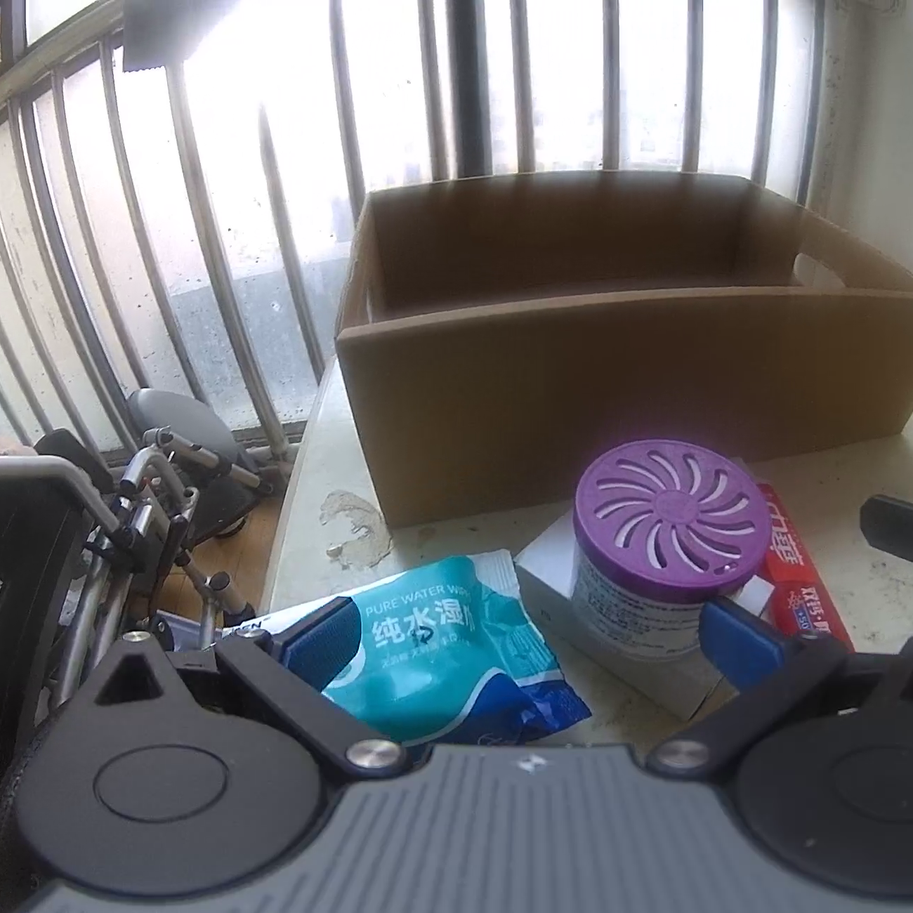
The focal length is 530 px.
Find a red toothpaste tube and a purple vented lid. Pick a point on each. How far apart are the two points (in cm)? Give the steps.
Red toothpaste tube: at (800, 603), depth ≈ 26.5 cm
Purple vented lid: at (671, 521), depth ≈ 21.2 cm
Difference in the image plane ≈ 10.8 cm
Depth difference = 26.5 - 21.2 = 5.3 cm
Distance = √(difference in the image plane² + depth difference²) = √(10.8² + 5.3²) = 12.0 cm
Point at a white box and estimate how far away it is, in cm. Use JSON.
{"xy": [683, 682], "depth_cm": 22.8}
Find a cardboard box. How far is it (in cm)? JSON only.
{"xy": [523, 324], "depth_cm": 25.9}
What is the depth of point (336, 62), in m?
0.617
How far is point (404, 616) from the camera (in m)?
0.211
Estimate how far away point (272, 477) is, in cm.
112.1
